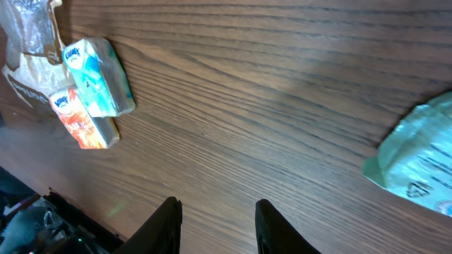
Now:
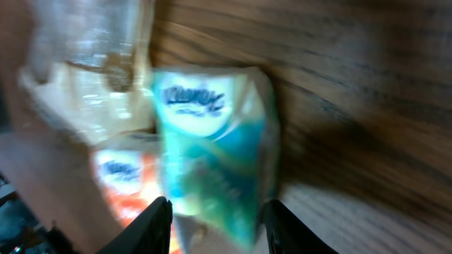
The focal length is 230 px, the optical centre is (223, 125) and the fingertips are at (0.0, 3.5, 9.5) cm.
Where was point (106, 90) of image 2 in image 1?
[49, 65]
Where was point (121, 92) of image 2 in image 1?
[56, 65]
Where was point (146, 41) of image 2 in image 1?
[58, 35]
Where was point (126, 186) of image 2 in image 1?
[65, 110]
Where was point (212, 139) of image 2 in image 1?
[83, 67]
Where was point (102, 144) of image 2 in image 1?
[53, 92]
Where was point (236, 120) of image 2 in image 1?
[86, 56]
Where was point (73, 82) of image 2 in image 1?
[30, 63]
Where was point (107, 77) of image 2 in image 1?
[47, 58]
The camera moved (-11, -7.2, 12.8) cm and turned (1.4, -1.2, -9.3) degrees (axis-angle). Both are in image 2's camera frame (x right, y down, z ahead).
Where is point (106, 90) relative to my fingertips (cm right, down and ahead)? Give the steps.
In image 1: (49, 65)
Lens distortion: too large to triangulate
Estimated depth ≈ 13.6 cm
Right of the camera = (x − centre x) × depth ÷ focal length = (106 − 223) × 13.6 ÷ 230 = -6.9 cm
Down from the camera = (y − centre y) × depth ÷ focal length = (90 − 125) × 13.6 ÷ 230 = -2.1 cm
From the fingertips = (right, down, depth) − fingertips = (-6.9, -2.1, 13.6) − (0.0, 3.5, 9.5) = (-6.9, -5.6, 4.1) cm
Is that point where the fingertips would close? no
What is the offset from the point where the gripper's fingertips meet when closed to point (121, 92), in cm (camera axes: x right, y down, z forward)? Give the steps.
In image 1: (56, 65)
Lens distortion: small
Without the rotation = (56, 65) rotated by (-1.4, 1.2, 9.3) degrees = (76, 47)
Disparity in x = 76 − 121 = -45 px
Pixels from centre = 76 − 223 = -147 px
Depth = (focal length × move right − pixels from centre × move ahead) ÷ disparity = (230 × (-11) − (-147) × 12.8) ÷ (-45) = (-2530 − (-1881.6)) ÷ (-45) = -648.4 ÷ (-45) = 14.4 cm
Right of the camera = (x − centre x) × depth ÷ focal length = (121 − 223) × 14.4 ÷ 230 = -6.4 cm
Down from the camera = (y − centre y) × depth ÷ focal length = (92 − 125) × 14.4 ÷ 230 = -2.1 cm
From the fingertips = (right, down, depth) − fingertips = (-6.4, -2.1, 14.4) − (0.0, 3.5, 9.5) = (-6.4, -5.6, 4.9) cm
Is that point where the fingertips would close? no
